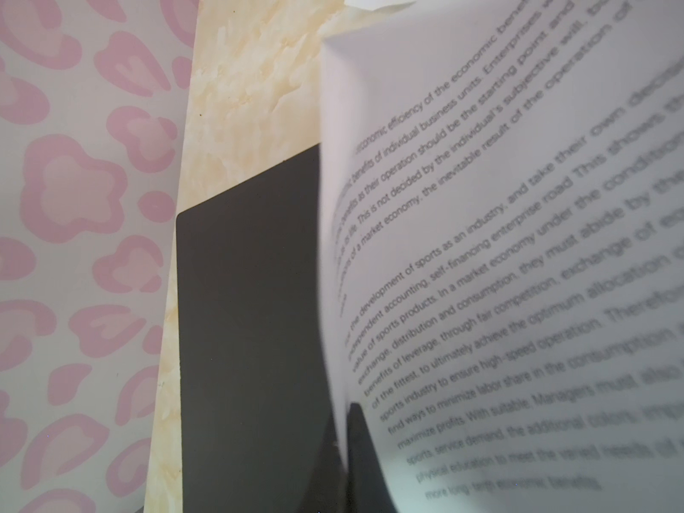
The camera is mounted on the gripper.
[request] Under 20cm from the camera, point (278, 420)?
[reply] Yes
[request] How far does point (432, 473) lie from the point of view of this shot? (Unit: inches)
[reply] 4.2in
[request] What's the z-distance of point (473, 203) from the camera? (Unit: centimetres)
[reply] 10.3cm
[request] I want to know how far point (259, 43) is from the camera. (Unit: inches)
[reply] 7.6in
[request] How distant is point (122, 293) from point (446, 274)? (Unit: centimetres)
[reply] 34.4cm
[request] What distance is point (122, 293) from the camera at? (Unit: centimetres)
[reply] 31.0cm
